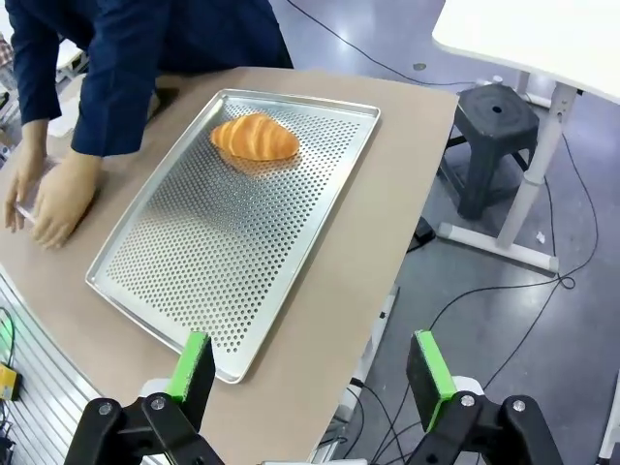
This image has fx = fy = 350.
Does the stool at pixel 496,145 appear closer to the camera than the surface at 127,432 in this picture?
Nope.
